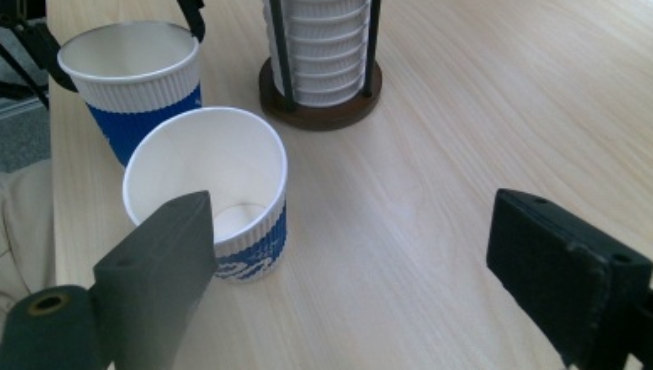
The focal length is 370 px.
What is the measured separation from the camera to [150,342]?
0.067 m

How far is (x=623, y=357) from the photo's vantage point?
0.227 feet

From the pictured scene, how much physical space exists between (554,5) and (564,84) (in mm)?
119

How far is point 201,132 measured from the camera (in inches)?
7.88

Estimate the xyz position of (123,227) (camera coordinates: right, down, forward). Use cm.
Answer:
(-14.5, 3.1, 25.7)

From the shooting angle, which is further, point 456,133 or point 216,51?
point 216,51

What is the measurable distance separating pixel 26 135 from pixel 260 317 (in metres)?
1.355

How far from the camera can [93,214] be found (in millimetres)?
264

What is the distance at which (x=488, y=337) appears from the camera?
0.216m

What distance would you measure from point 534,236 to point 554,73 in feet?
1.039

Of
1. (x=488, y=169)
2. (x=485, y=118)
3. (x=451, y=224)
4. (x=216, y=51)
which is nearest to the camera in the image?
(x=451, y=224)

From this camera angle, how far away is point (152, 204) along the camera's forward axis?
0.184 m

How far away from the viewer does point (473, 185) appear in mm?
270

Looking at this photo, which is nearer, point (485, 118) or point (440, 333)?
point (440, 333)

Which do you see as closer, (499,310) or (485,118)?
(499,310)

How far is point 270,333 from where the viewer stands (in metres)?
0.218

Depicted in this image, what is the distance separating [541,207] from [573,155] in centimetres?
24.4

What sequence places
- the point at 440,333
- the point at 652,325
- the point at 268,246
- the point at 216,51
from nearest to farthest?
the point at 652,325
the point at 268,246
the point at 440,333
the point at 216,51

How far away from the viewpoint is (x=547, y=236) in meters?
0.077

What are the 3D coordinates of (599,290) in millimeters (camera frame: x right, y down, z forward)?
(49, 19, 66)

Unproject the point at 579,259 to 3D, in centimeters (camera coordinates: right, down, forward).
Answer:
(4.8, 1.4, 6.9)

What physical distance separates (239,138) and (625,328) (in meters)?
0.180

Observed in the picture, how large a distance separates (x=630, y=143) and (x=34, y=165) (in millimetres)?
559
